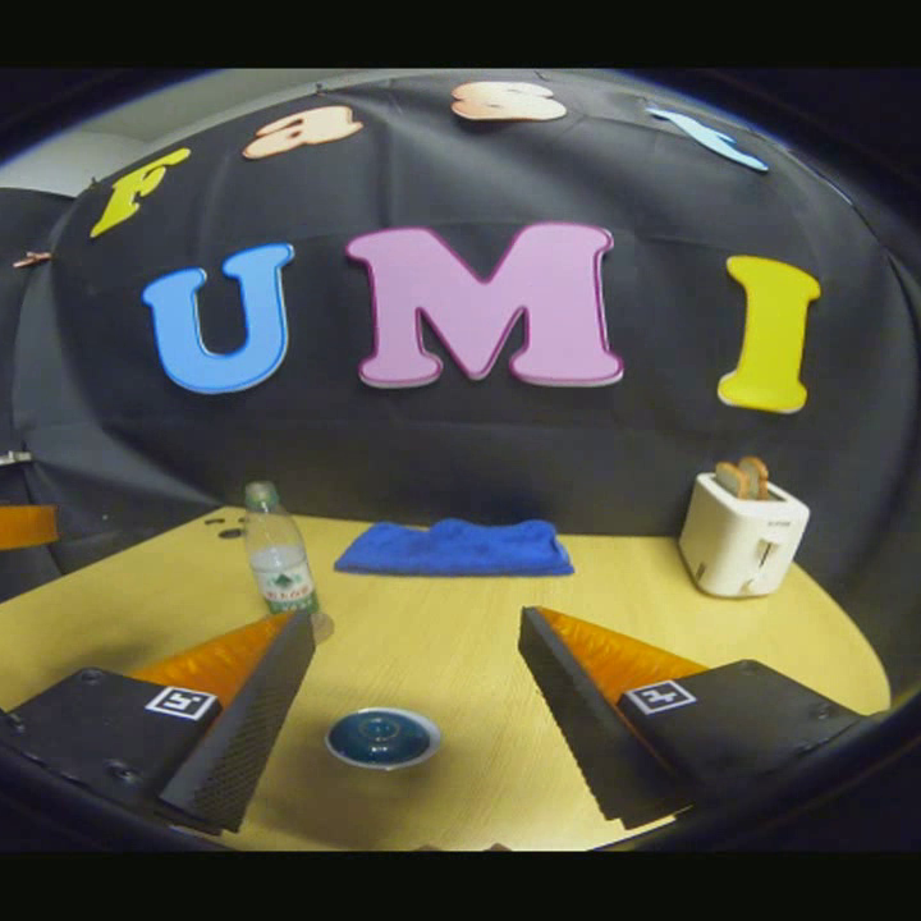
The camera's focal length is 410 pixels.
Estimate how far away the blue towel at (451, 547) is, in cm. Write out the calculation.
True size ≈ 33.8 cm
Edge pixels: (348, 547), (563, 547)
Size in pixels = 563 - 348 = 215 px
Distance from the camera = focal length · true size / size in pixels = 410 · 33.8 / 215 = 64.5 cm
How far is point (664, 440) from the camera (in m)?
0.545
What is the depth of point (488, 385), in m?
0.576
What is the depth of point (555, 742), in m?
0.263
